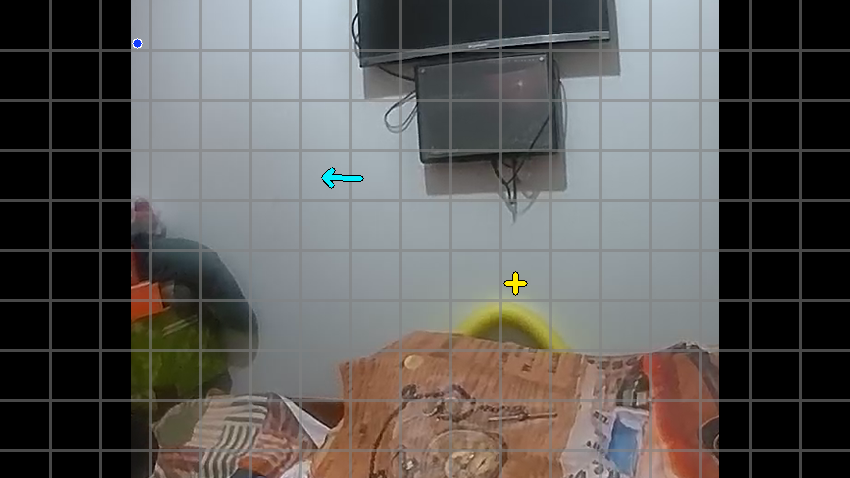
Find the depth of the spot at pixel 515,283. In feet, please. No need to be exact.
Around 5 feet
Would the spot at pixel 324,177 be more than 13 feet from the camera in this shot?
No
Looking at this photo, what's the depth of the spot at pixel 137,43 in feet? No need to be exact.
Around 6 feet
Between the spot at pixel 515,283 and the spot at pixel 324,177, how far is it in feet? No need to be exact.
Around 2 feet
